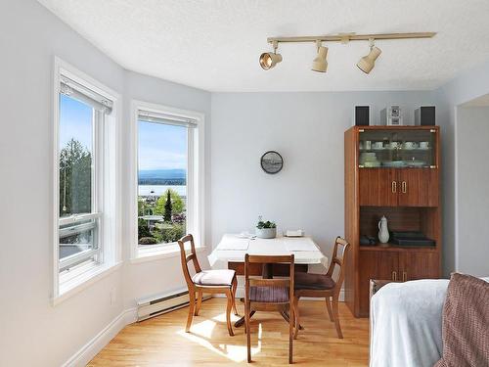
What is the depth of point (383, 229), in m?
3.740
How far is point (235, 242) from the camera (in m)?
3.506
